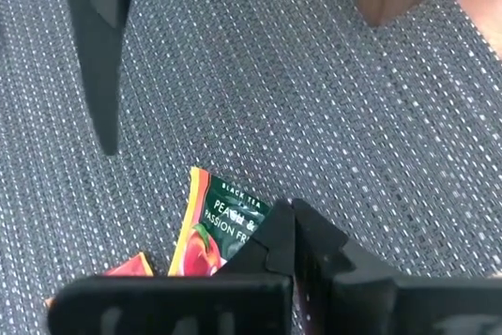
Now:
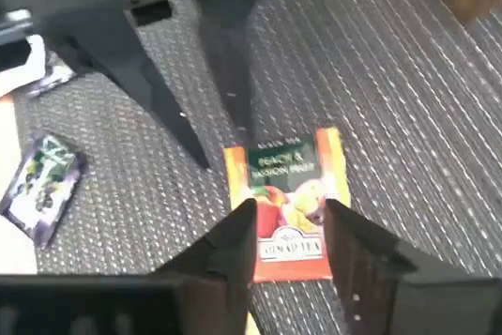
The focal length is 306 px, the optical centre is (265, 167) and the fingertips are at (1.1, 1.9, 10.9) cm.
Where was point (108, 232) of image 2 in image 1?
[8, 237]
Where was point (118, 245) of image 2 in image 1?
[20, 251]
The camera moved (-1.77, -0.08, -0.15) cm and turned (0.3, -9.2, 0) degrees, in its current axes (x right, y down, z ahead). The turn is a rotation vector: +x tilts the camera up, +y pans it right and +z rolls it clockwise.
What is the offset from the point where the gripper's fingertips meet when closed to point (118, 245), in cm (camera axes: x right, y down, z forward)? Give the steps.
Match in image 1: (20, 251)
Lens distortion: small, but the point shifts too little to triangulate reliably
Depth by eye ≈ 19.9 cm
Right of the camera = (x - centre x) × depth / focal length = (118 - 265) × 19.9 / 306 = -9.6 cm
Down from the camera = (y - centre y) × depth / focal length = (245 - 167) × 19.9 / 306 = 5.1 cm
Offset = (right, down, depth) - fingertips = (-9.6, 5.1, 19.9) - (1.1, 1.9, 10.9) = (-10.7, 3.2, 9.0) cm
Between the fingers? no
